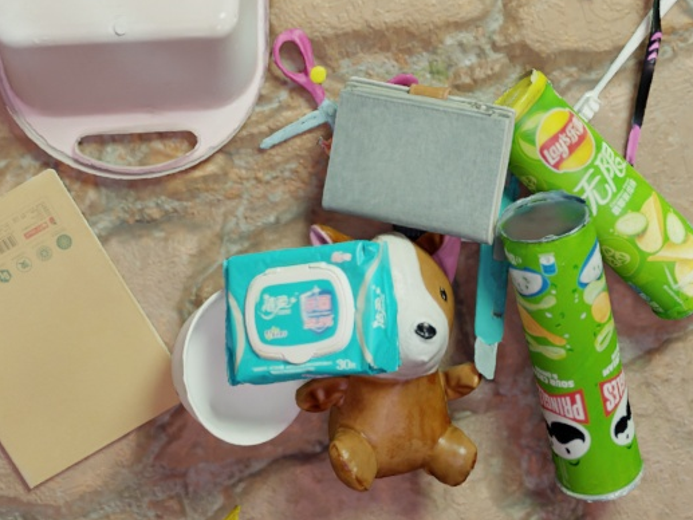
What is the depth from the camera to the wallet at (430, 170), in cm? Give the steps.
Edge pixels: (331, 141), (507, 176)
True size parallel to the image plane: about 13.2 cm
Size in the image = sqrt((507 - 331)^2 + (176 - 141)^2) = 179 px
Focal length: about 1230 px
Depth = focal length * true size / size in the image = 1230 * 13.2 / 179 = 90.7 cm
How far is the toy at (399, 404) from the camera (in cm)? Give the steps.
Edge pixels: (388, 233), (388, 478)
True size parallel to the image plane: about 18.2 cm
Size in the image = 478 - 233 = 245 px
Depth = focal length * true size / size in the image = 1230 * 18.2 / 245 = 91.4 cm
